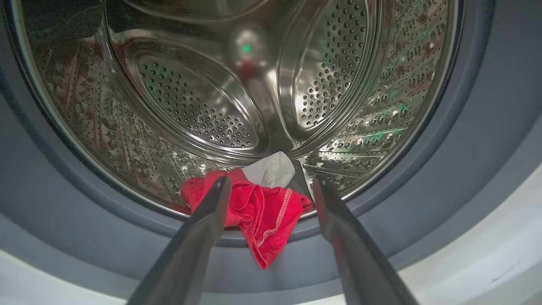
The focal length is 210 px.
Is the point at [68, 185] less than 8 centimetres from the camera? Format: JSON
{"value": false}

